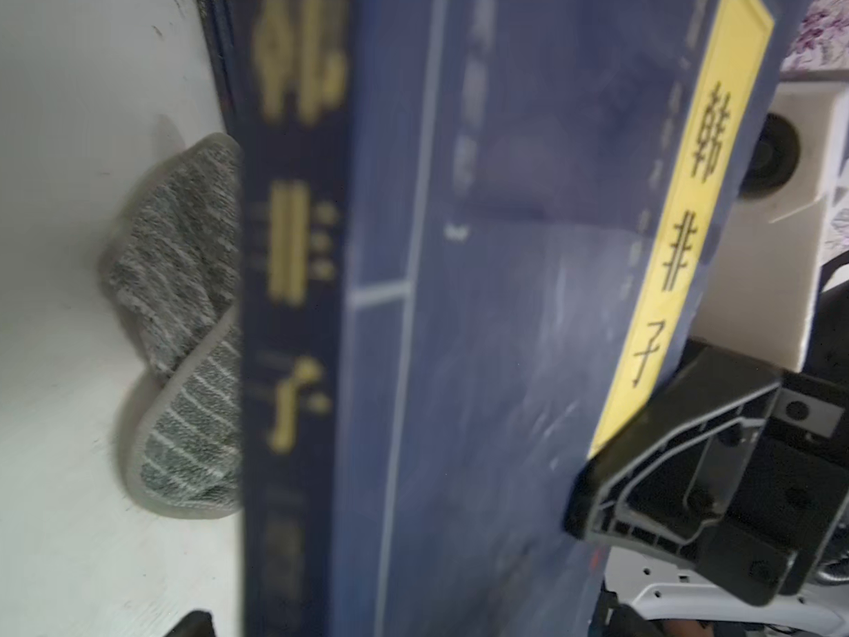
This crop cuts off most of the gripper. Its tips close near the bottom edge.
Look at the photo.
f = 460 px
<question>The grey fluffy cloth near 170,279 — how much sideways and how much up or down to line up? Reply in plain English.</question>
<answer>For a straight-on approach to the grey fluffy cloth near 170,279, shift the end effector 14.2 cm to the left and 0.9 cm up.</answer>
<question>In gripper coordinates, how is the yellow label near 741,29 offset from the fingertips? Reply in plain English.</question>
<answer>Relative to the jaws and in their own frame, the yellow label near 741,29 is 5.7 cm to the right, 10.1 cm up and 3.6 cm forward.</answer>
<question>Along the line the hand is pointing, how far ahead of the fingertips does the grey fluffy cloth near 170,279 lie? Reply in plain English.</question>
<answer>The gripper's remaining advance to be level with the grey fluffy cloth near 170,279 is 20.2 cm.</answer>
